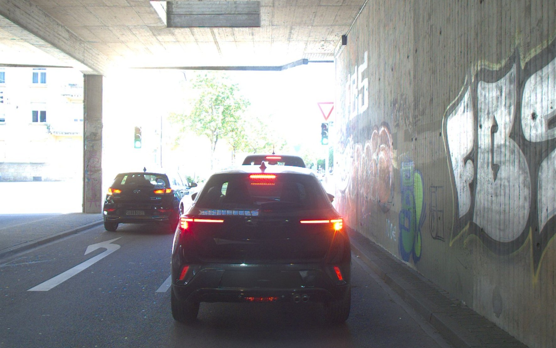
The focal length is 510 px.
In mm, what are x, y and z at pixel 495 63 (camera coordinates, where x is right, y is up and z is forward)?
(2120, 1028, 4882)

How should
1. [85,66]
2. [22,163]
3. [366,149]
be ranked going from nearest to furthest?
[366,149] < [85,66] < [22,163]

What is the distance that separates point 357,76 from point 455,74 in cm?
628

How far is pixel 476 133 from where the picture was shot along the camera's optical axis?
17.4 ft

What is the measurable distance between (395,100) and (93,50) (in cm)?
953

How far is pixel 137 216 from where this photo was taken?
37.7 ft

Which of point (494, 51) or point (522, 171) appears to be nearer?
point (522, 171)

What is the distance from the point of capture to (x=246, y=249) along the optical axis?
14.9 feet

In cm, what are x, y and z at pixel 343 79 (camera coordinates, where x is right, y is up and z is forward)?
(186, 255, 1426)

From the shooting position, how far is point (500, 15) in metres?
4.78

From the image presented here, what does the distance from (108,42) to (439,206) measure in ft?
35.0

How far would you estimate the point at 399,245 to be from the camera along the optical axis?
8349 millimetres

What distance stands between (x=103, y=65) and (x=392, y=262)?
11238 millimetres

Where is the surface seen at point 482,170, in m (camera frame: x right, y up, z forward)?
(2.10, 0.03, 5.17)

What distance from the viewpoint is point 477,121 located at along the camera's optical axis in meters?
5.24

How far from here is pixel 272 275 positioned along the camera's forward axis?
445 cm

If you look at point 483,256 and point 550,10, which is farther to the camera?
point 483,256

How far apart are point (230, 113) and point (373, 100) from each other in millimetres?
47380

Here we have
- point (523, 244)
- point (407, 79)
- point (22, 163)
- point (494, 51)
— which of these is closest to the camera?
point (523, 244)

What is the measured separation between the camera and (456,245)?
586cm

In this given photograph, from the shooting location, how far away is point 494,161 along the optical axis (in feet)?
16.1

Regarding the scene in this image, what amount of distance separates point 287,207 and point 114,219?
7.83m

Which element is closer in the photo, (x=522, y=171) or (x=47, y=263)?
(x=522, y=171)
